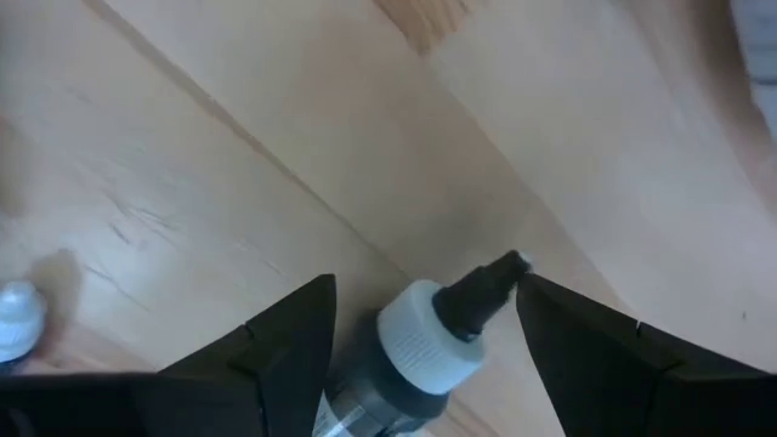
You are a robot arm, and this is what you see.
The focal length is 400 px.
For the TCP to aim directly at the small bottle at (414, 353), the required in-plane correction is 0.4cm left and 0.9cm down.
